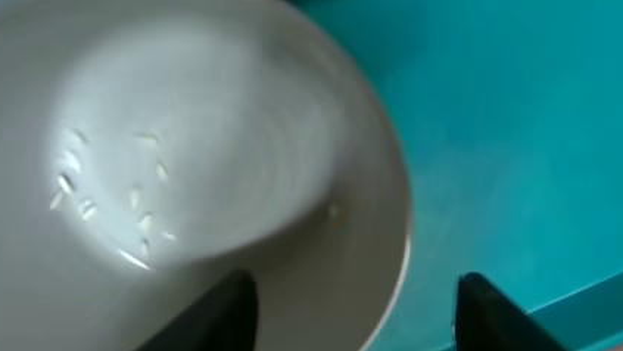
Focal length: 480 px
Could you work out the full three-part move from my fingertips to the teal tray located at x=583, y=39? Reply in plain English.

Approximately 7.5 cm right, 2.8 cm up and 8.3 cm forward.

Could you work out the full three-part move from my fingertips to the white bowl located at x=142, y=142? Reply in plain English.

Approximately 5.9 cm left, 1.0 cm up and 4.5 cm forward.

